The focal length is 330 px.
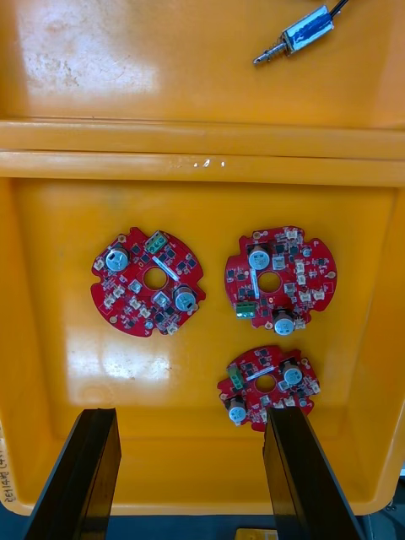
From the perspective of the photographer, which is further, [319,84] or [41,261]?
[41,261]

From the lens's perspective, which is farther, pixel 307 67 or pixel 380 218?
pixel 380 218

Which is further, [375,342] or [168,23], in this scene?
[375,342]

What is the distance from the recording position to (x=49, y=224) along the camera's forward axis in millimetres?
265

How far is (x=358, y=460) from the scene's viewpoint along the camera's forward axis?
0.32 meters

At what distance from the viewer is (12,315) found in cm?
26.1

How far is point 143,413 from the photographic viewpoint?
33.4 cm

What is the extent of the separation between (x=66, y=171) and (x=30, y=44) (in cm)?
10.9

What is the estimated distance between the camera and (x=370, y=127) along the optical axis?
0.24 m

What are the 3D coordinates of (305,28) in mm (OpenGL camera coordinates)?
(72, 151, -212)

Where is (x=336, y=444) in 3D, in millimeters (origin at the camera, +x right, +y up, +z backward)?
(148, -190, -342)

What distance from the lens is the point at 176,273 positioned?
0.902 ft

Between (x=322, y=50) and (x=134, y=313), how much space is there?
24.1cm

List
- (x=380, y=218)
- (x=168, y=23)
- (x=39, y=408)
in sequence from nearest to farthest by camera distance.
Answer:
(x=168, y=23) < (x=380, y=218) < (x=39, y=408)

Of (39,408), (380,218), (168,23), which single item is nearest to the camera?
(168,23)

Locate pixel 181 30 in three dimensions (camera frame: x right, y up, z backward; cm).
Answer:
(-0.9, 15.6, -22.2)

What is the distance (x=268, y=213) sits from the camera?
265mm

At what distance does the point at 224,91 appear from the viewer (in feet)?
0.77

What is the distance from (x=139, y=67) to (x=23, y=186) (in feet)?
0.41

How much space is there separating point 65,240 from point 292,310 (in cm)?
19.8

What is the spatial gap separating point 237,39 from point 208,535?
1.83m

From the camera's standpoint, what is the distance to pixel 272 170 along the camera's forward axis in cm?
19.1

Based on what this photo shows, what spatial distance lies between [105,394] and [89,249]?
151 mm
